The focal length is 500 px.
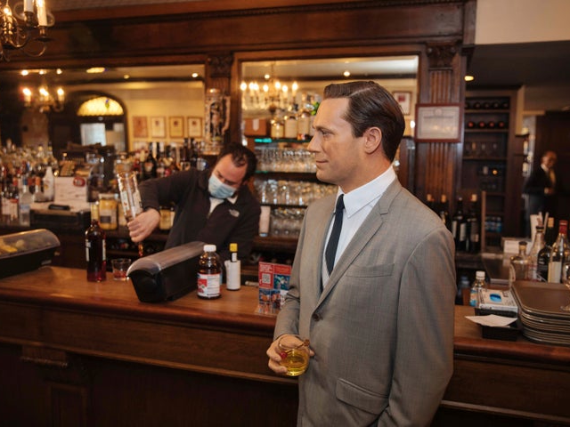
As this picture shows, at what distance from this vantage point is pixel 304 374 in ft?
5.10

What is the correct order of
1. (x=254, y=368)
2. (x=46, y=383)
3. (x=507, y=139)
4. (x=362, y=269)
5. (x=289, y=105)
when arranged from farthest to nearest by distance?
(x=507, y=139) → (x=289, y=105) → (x=46, y=383) → (x=254, y=368) → (x=362, y=269)

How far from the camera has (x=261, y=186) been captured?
15.6 feet

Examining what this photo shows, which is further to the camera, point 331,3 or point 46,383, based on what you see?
point 331,3

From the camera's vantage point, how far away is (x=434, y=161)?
4125 millimetres

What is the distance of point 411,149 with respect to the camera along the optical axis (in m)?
4.22

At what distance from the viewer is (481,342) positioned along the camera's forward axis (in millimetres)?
1679

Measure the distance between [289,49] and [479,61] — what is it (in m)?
2.06

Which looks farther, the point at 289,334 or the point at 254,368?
the point at 254,368

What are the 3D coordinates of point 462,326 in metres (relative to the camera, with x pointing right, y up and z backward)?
(0.66, -0.42, -1.85)

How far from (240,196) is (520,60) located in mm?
3542

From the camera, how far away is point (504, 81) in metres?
6.46

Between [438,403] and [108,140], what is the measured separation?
5740 mm

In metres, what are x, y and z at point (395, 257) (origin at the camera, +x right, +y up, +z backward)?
(0.30, -0.12, -1.33)

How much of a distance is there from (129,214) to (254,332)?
0.87 m

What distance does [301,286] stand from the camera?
5.18 ft

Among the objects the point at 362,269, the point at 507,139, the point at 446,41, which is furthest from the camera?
the point at 507,139

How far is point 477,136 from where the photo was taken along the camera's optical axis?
7339 millimetres

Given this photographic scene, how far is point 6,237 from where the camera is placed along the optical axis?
2.52 m

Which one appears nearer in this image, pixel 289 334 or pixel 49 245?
pixel 289 334

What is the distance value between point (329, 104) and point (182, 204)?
6.45 ft

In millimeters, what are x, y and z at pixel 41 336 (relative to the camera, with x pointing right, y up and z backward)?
(-1095, -554, -2221)

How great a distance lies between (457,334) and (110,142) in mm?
5478
